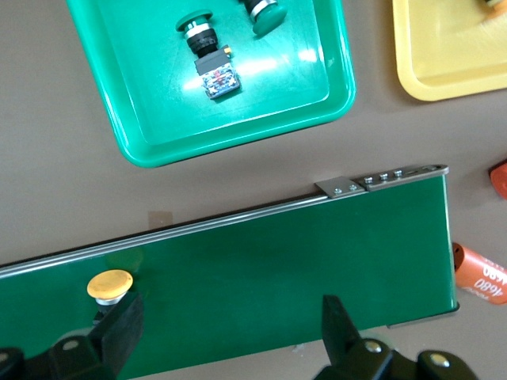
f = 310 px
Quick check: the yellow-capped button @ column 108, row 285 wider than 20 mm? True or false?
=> true
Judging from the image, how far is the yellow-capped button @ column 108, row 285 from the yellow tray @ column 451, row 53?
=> around 418 mm
